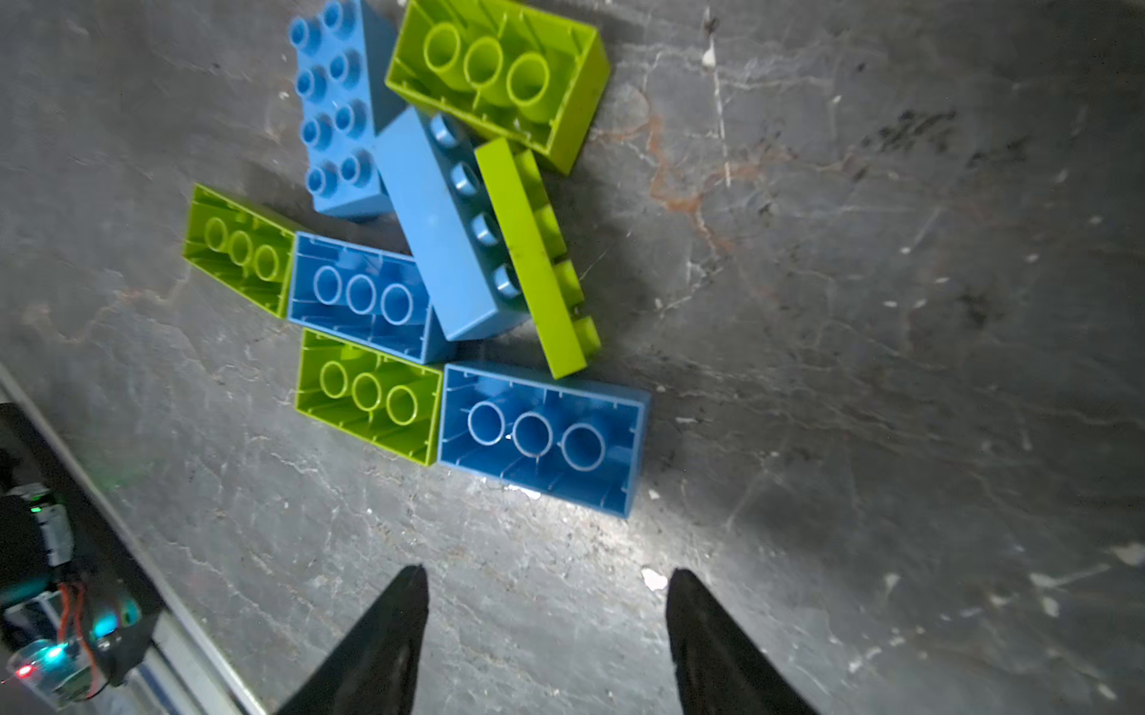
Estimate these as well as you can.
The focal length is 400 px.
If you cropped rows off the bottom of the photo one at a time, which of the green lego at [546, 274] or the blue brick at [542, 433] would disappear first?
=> The blue brick
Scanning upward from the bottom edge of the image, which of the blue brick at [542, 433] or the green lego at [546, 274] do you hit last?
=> The green lego
